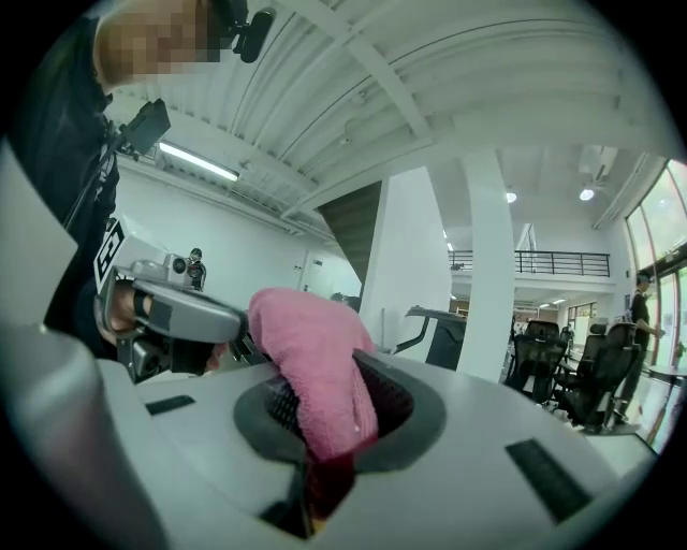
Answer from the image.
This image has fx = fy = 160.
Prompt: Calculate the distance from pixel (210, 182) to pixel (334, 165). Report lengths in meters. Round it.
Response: 2.6

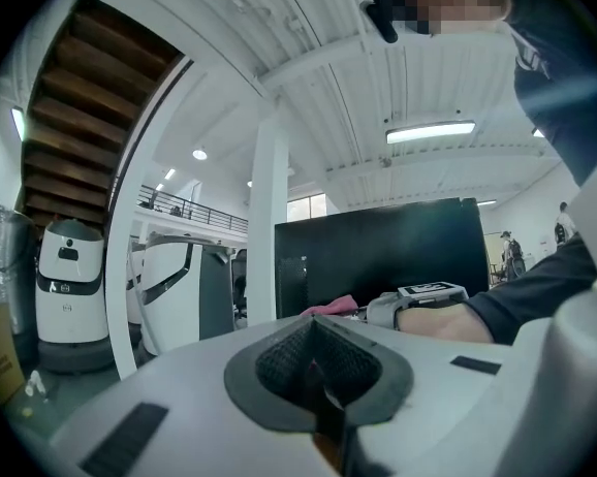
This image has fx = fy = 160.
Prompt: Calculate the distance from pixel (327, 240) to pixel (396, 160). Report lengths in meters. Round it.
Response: 2.9

